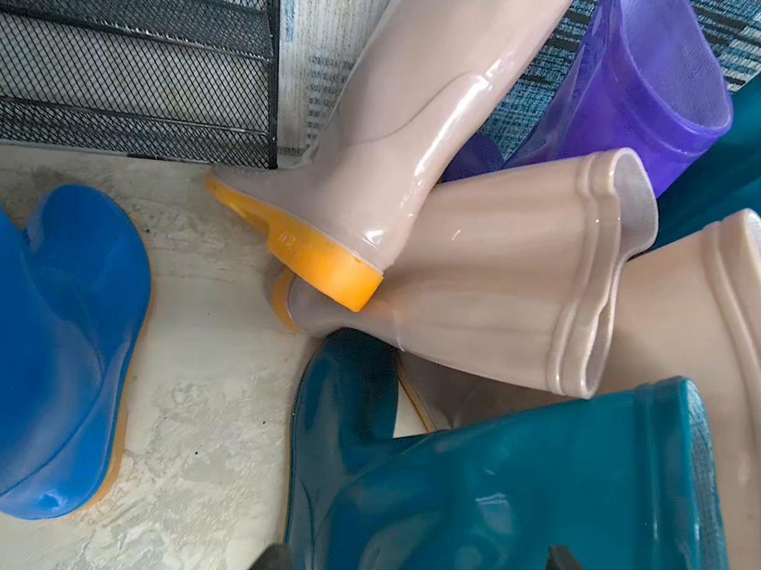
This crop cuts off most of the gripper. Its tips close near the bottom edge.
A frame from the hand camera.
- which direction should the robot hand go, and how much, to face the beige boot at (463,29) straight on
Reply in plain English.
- Needs 0.025 meters to the right and 0.126 meters up to point at the beige boot at (463,29).
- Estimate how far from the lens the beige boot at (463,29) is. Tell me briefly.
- Approximately 0.241 meters.
